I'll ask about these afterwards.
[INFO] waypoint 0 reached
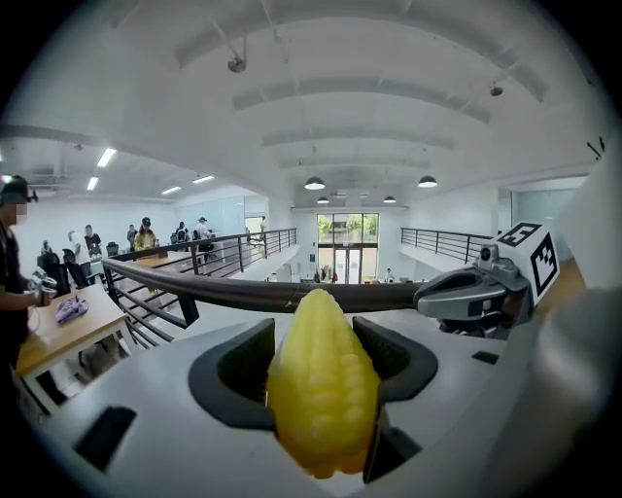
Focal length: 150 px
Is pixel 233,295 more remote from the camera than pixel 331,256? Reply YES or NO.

NO.

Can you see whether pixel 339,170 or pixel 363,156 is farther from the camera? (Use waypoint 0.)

Pixel 339,170.

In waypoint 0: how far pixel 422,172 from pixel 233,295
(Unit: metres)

~6.9 m.

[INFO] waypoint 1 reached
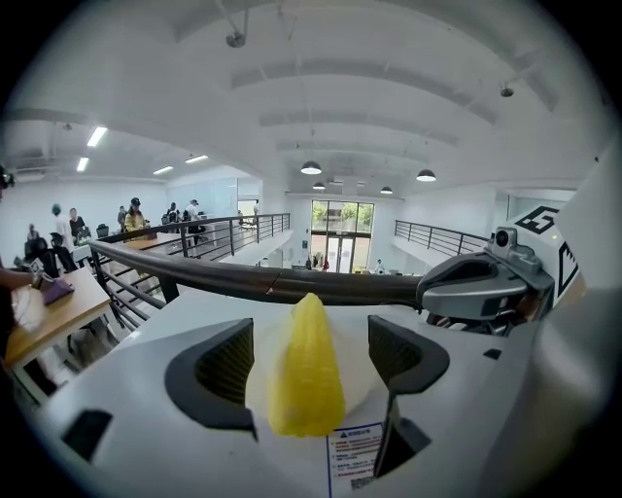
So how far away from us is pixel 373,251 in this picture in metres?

~7.7 m.

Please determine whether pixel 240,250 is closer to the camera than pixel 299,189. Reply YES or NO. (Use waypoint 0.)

YES.

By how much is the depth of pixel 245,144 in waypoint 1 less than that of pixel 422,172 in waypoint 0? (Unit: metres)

1.7 m.

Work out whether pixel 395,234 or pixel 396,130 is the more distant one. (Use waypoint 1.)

Pixel 395,234.

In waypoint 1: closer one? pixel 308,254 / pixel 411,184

Pixel 411,184.

